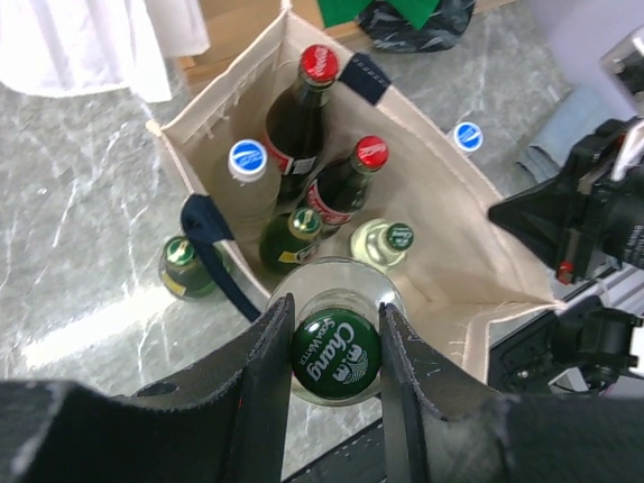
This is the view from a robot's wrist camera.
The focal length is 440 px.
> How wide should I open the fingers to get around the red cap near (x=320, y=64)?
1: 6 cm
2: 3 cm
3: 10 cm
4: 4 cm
2
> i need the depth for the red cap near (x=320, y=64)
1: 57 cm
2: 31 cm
2
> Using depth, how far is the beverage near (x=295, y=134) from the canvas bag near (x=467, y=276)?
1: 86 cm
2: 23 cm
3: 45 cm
2
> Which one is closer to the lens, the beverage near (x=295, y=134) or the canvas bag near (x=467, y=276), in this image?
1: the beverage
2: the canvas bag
1
